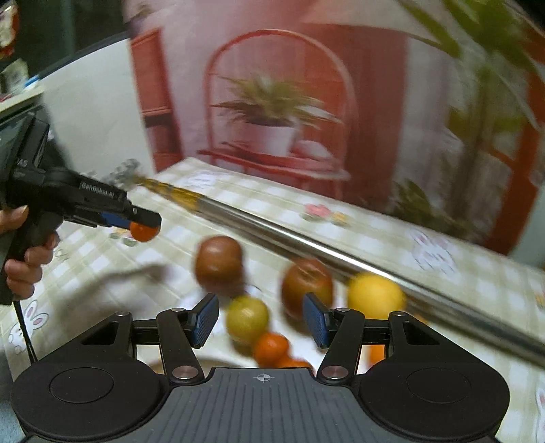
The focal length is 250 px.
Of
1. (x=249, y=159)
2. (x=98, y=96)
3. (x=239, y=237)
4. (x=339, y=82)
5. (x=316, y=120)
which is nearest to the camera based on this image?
(x=239, y=237)

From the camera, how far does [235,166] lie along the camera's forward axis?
735mm

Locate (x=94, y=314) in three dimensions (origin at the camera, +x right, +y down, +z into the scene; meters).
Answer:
(-0.223, 0.100, 0.274)

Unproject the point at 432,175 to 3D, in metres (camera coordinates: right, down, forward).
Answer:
(0.378, -0.139, 0.460)

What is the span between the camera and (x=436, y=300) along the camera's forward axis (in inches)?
8.87

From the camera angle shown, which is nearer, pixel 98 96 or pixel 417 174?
pixel 417 174

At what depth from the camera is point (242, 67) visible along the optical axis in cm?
52.1

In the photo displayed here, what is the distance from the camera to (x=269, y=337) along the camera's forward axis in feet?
0.713

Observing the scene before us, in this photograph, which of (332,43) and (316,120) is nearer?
(332,43)

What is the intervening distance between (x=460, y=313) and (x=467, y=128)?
1.283 ft

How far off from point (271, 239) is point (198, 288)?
0.380ft

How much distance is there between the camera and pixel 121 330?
7.1 cm

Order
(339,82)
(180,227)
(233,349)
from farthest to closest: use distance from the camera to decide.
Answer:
(339,82)
(180,227)
(233,349)

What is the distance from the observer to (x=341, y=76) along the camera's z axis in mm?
436

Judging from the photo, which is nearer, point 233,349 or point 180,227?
point 233,349

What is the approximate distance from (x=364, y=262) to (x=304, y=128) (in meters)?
0.406

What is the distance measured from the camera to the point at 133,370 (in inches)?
2.10

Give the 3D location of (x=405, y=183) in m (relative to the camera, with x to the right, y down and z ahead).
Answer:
(0.332, -0.126, 0.512)

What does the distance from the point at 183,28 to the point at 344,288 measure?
2.420ft

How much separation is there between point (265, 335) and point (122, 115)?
1345 millimetres

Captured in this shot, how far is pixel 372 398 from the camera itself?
46mm

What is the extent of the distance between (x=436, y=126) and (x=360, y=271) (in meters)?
0.381

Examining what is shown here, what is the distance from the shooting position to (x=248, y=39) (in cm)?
46.2
